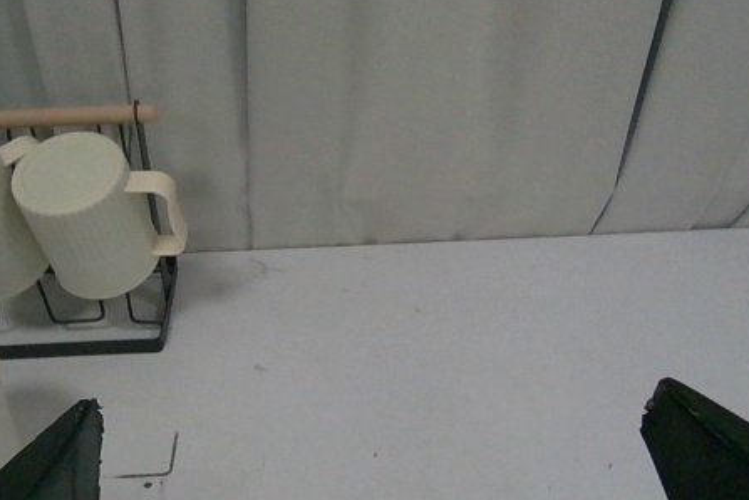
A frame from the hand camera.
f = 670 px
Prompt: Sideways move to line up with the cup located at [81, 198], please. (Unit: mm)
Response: That's 143mm left.

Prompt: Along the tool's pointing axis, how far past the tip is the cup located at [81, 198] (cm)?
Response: Looks like 30.7cm.

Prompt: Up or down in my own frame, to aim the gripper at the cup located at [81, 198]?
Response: Move the gripper down.

